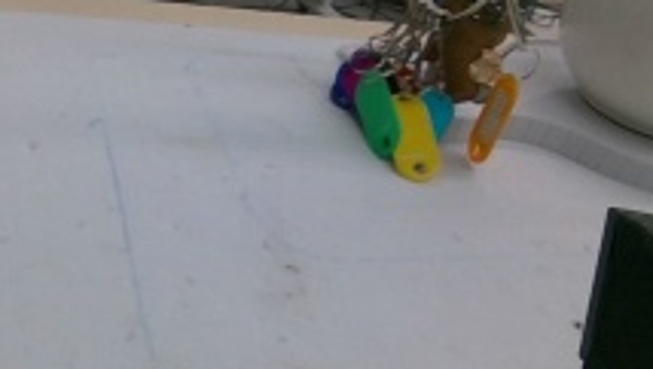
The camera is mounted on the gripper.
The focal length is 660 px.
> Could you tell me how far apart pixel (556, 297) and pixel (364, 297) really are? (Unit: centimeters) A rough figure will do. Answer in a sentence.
From pixel (556, 297) to pixel (364, 297) it is 8 cm.
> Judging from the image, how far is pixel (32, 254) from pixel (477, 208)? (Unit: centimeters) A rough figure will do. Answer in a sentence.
A straight line from pixel (32, 254) to pixel (477, 208) would be 20 cm long.
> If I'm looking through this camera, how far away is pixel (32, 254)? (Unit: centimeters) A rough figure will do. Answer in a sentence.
Looking through the camera, pixel (32, 254) is about 21 cm away.
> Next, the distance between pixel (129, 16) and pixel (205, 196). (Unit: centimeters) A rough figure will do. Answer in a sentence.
The estimated distance from pixel (205, 196) to pixel (129, 16) is 22 cm.
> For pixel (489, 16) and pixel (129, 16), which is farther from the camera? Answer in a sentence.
In terms of distance to the camera, between pixel (489, 16) and pixel (129, 16) the larger belongs to pixel (129, 16).
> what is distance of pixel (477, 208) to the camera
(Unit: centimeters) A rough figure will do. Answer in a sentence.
In camera coordinates, pixel (477, 208) has a depth of 32 cm.
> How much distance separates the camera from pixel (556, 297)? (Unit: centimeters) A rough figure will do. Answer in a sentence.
The estimated depth of pixel (556, 297) from the camera is 29 cm.
